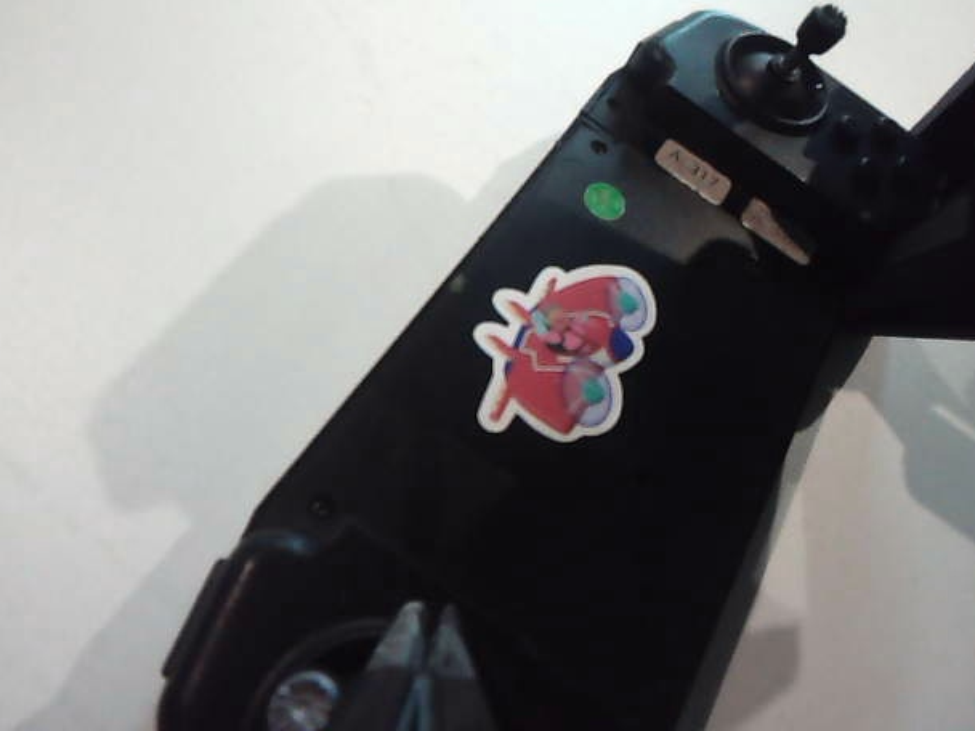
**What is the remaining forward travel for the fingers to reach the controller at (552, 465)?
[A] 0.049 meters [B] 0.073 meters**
A

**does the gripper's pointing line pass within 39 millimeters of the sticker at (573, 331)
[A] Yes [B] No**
A

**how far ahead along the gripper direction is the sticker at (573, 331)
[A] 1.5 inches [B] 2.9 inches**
B

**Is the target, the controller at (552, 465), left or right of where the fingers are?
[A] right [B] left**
A

